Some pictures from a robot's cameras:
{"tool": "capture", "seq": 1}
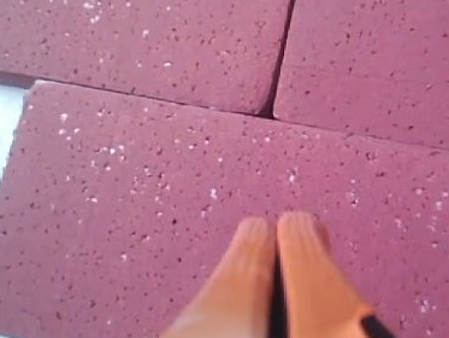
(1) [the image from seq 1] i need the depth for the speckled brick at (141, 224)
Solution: About 0.281 m.
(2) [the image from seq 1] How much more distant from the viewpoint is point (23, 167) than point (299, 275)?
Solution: About 0.209 m.
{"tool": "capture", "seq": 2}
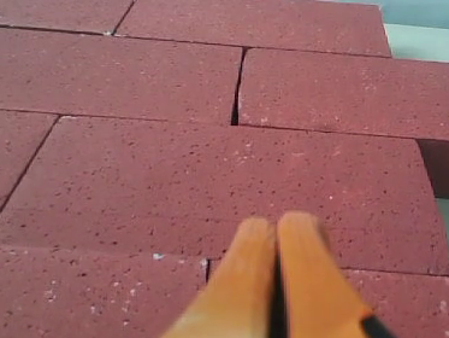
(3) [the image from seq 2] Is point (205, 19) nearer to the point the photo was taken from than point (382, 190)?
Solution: No.
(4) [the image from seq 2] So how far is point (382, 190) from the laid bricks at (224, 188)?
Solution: About 0.093 m.
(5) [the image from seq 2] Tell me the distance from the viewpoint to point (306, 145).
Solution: About 0.379 m.
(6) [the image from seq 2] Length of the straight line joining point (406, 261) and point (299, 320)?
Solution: About 0.236 m.
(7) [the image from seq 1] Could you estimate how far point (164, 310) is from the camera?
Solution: About 0.273 m.
